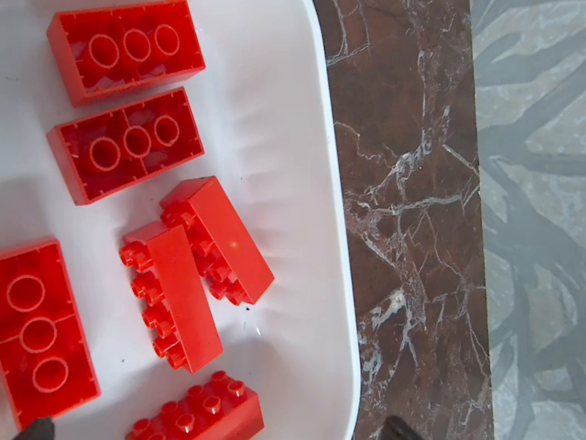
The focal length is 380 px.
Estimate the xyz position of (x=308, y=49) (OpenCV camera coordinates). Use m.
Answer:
(0.005, -0.074, 0.183)

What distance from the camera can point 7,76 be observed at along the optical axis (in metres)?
0.139

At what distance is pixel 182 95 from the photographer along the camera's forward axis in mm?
176

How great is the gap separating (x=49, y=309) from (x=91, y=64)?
0.096 meters

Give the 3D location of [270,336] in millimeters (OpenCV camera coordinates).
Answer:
(-16, 67, 236)

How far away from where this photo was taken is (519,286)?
0.520 m

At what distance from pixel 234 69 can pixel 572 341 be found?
0.483m

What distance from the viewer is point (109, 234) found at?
17.2cm

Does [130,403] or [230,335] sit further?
[230,335]

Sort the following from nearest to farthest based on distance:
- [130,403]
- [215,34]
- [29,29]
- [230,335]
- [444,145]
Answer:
[29,29]
[130,403]
[215,34]
[230,335]
[444,145]

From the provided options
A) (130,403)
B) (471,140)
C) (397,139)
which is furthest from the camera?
(471,140)

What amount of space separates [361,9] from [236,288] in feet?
0.778

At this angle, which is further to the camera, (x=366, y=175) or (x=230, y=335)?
(x=366, y=175)

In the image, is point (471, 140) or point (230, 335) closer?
point (230, 335)

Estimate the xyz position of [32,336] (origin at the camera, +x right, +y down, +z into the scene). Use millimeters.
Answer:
(-100, 42, 129)

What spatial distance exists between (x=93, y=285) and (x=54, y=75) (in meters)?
0.091

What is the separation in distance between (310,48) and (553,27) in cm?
39.7

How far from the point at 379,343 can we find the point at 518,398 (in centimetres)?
30.3

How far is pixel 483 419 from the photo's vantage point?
0.483 metres

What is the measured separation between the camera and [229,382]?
0.203 meters

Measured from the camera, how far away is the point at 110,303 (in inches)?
6.79

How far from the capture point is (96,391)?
14.4 cm

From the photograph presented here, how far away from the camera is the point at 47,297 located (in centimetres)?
13.5
